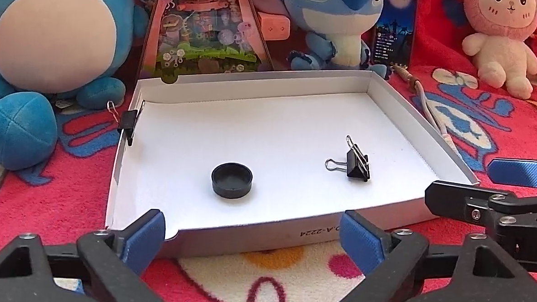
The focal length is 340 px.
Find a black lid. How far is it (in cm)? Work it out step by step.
Pixel: (232, 179)
Opposite edges: (211, 180), (251, 180)
Apparent size = 251 - 211 = 40 px
Real size ~ 3.4 cm
Distance = focal length * real size / apparent size = 340 * 3.4 / 40 = 28.9 cm
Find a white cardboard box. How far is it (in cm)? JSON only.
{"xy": [280, 124], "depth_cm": 37.5}
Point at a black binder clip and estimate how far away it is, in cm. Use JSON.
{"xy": [355, 167], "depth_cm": 29.9}
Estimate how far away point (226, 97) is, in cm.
41.2
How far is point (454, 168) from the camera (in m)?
0.284
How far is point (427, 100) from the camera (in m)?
0.431
